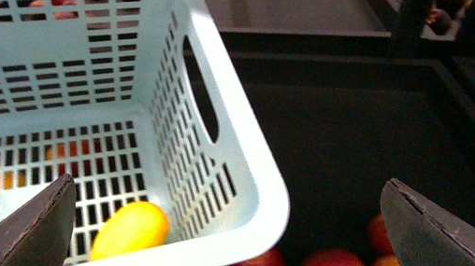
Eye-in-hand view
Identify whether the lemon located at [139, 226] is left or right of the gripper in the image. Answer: left
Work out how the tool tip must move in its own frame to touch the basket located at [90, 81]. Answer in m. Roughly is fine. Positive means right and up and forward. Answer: (-0.13, -0.12, 0.30)
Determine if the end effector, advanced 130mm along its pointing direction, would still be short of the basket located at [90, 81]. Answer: Yes.
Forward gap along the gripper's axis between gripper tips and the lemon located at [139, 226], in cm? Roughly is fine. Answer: 15
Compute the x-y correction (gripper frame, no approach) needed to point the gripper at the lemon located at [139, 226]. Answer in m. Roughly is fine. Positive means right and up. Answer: (-0.06, -0.18)
